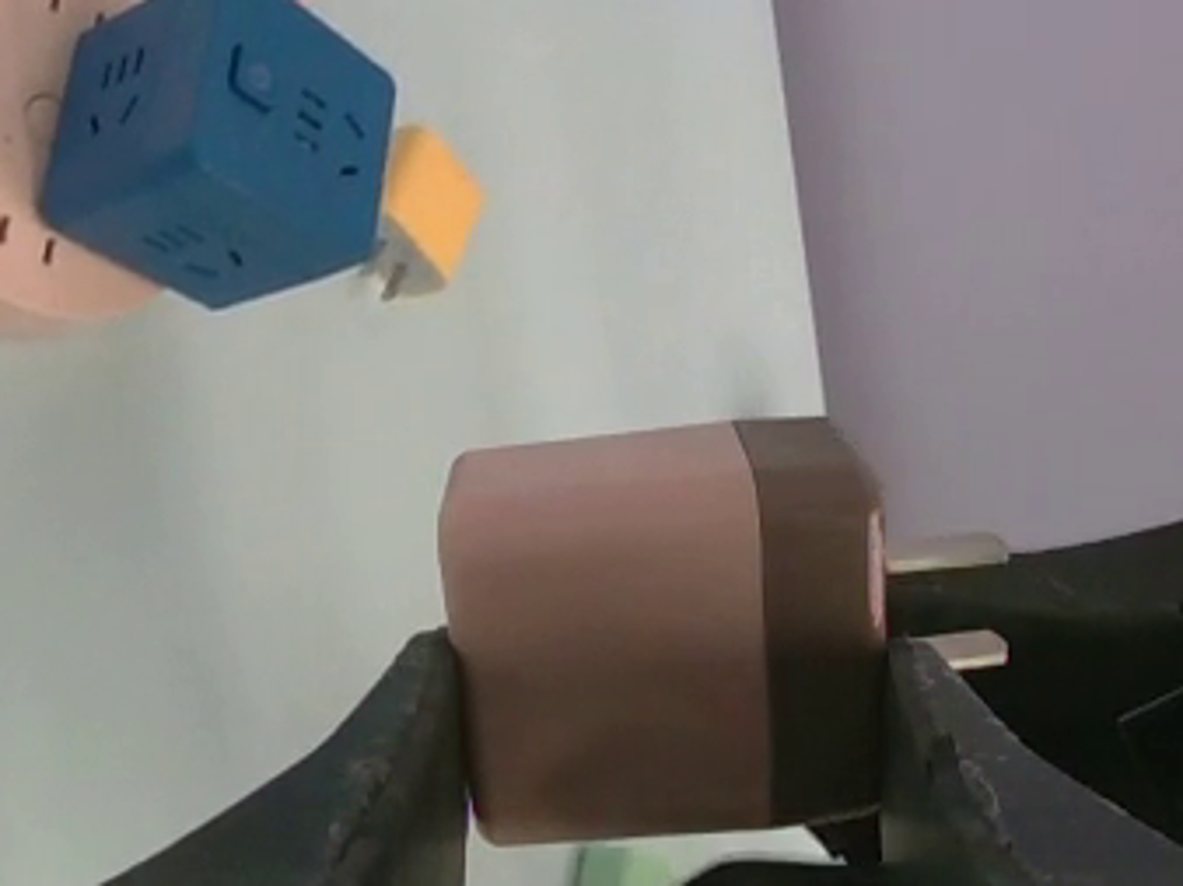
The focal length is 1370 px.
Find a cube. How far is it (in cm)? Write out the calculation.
Location: (218, 148)
Edges: (74, 60), (377, 212)
Size in pixels = sqrt((377 - 74)^2 + (212 - 60)^2) = 339 px
Real size: about 8.5 cm
Depth = focal length * real size / size in pixels = 1370 * 8.5 / 339 = 34.4 cm
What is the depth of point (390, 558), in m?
0.478
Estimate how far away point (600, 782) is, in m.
0.139
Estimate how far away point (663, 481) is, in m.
0.136
